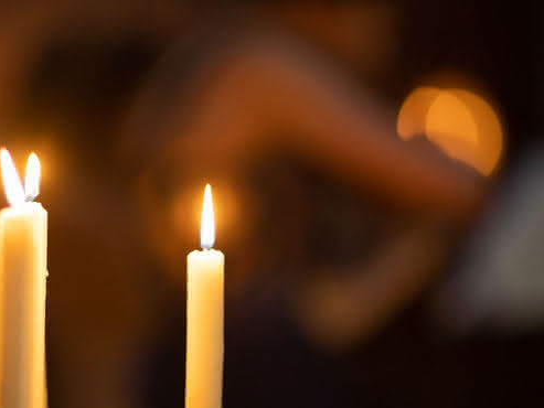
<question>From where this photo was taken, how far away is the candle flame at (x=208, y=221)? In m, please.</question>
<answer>0.528 m.</answer>
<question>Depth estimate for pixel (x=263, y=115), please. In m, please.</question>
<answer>It's about 0.762 m away.</answer>
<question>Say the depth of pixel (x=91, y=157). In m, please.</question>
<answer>Maybe 0.729 m.</answer>
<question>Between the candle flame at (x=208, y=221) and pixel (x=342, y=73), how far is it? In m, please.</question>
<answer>Estimated: 0.279 m.</answer>
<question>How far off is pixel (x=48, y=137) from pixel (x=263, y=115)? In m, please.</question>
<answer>Roughly 0.168 m.</answer>
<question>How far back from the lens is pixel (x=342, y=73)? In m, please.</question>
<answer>That's 0.764 m.</answer>
